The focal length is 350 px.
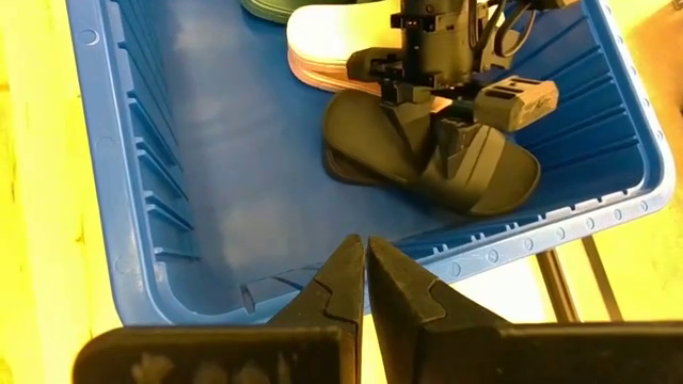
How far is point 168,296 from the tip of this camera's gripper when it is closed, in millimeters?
130

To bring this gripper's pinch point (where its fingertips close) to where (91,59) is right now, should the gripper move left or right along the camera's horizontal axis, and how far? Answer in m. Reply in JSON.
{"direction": "left", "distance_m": 0.149}

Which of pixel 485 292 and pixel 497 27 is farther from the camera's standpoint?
pixel 485 292

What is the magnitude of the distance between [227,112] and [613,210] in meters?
0.386

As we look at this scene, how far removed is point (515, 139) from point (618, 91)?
0.418ft

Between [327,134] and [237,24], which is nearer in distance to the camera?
[327,134]

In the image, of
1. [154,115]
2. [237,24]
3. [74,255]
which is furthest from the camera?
[237,24]

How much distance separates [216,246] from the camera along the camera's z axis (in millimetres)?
370

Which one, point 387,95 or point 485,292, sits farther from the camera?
point 485,292

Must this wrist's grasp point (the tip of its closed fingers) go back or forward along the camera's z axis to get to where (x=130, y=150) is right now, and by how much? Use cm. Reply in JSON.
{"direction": "forward", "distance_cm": 8.3}

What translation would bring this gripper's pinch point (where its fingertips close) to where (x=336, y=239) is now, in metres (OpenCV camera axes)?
(-0.015, 0.038, 0.298)

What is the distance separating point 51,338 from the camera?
1.044ft

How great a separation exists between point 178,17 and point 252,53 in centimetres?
9.5

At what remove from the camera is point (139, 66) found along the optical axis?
0.774 feet

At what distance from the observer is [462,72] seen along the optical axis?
0.919 feet

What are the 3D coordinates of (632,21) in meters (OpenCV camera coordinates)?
(1.738, -1.009, 2.055)

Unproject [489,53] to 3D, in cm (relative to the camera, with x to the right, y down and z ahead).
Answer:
(12.2, -11.3, 28.5)

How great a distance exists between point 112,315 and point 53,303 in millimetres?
52

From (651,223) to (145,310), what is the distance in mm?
2256

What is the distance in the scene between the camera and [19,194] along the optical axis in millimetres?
335

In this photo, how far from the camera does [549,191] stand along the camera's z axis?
1.286 ft

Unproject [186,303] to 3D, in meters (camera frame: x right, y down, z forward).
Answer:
(-0.085, 0.062, 0.190)

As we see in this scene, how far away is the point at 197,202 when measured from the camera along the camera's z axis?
1.233 ft

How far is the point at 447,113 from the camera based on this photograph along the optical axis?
30.2cm

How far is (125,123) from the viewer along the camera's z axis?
193 millimetres

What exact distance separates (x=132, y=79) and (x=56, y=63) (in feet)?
0.833

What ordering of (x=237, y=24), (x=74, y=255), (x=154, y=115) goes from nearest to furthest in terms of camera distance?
(x=154, y=115), (x=74, y=255), (x=237, y=24)
